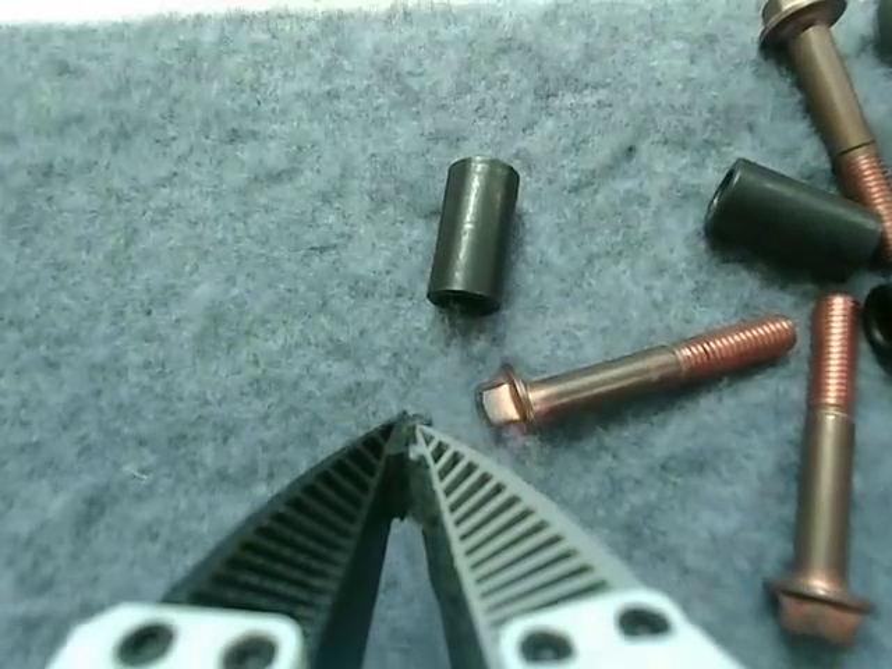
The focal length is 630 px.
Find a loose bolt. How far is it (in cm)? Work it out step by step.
Position in the image: (634, 374)
Edge pixels: (481, 404), (794, 343)
Span in pixels = √((794 − 481)² + (404 − 343)²) = 319 px
Physical span ≈ 7.4 cm
Depth = focal length × physical span ÷ span in pixels = 630 × 7.4 ÷ 319 = 14.6 cm
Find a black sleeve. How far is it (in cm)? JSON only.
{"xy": [474, 232], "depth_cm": 14.5}
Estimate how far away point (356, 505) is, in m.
0.10
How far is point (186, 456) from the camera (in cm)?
15.0
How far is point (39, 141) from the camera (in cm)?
17.4
